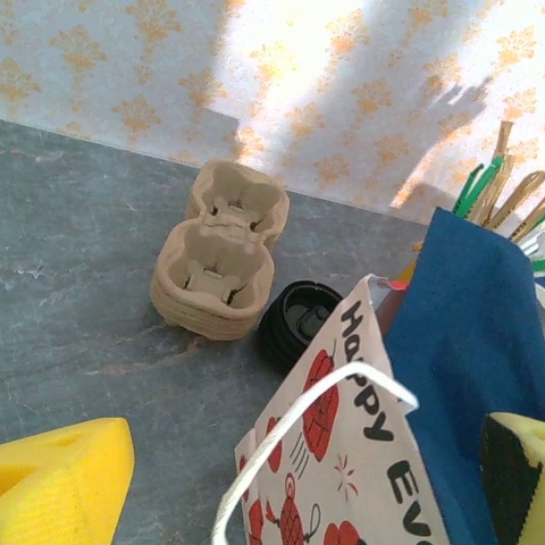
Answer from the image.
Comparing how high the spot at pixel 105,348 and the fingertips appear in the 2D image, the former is higher.
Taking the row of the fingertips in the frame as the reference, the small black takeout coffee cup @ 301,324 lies above it.
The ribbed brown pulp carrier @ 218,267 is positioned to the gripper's left.
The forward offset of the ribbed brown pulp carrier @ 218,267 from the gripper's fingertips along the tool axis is 0.348 metres.
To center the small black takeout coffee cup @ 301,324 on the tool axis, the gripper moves 0.002 metres to the left and 0.171 metres down.
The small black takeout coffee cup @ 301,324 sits 0.452 metres from the camera.
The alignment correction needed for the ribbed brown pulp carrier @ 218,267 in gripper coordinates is 0.088 metres to the left and 0.123 metres down.
